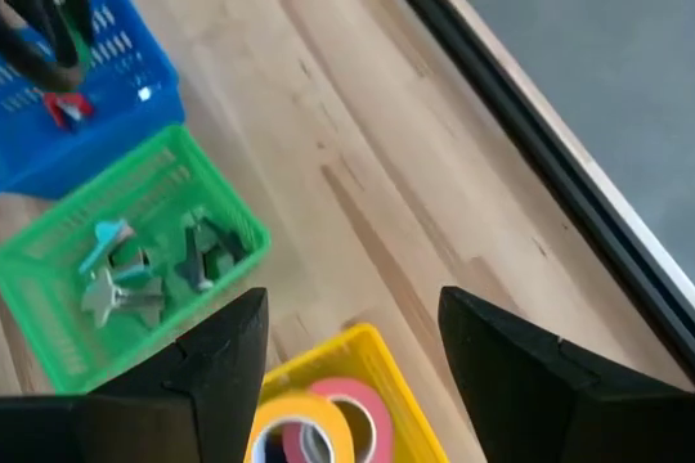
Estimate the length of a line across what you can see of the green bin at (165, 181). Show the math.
Physical size ≈ 15.1 cm
Edges: (26, 335), (232, 189)
Apparent size = √((232 - 26)² + (335 - 189)²) = 252 px
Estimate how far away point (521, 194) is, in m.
0.309
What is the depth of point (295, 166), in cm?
32.8
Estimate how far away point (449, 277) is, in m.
0.297
